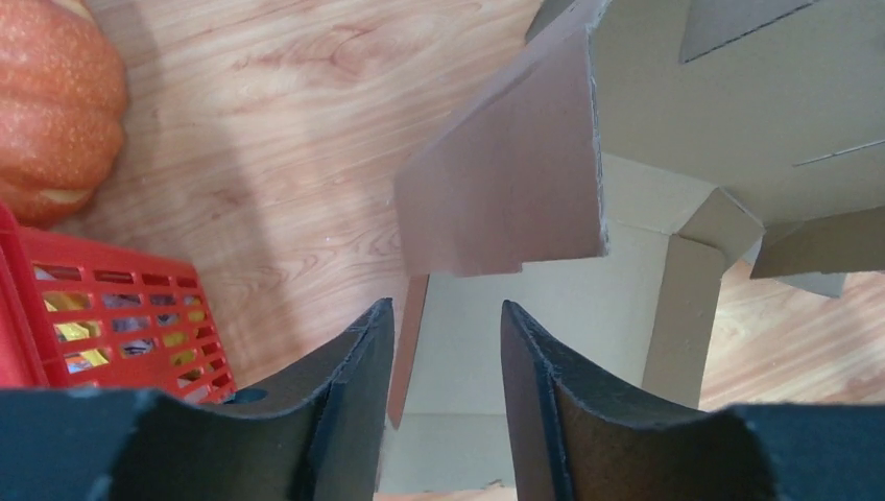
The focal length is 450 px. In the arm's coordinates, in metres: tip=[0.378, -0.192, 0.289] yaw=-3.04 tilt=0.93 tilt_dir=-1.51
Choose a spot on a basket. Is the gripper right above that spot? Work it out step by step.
Basket: pixel (109, 326)
Where the gripper would land: (431, 286)
Offset right in the picture ≈ -0.182 m
Offset up in the picture ≈ -0.020 m
Picture right, in the arm's axes = (cos(yaw), sin(yaw)) = (cos(-3.04), sin(-3.04)) = (-0.995, -0.101)
Picture up, in the arm's axes = (-sin(yaw), cos(yaw)) = (0.101, -0.995)
Move = offset right · picture right + offset up · picture up = -0.182 · (-0.995, -0.101) + (-0.020) · (0.101, -0.995) = (0.179, 0.038) m
Goal = tip + move = (0.378, -0.192) + (0.179, 0.038) = (0.557, -0.154) m
Length of the move = √(0.179² + 0.038²) = 0.183 m
Lined up (within 0.02 m)? 0.183 ≥ 0.02, so no
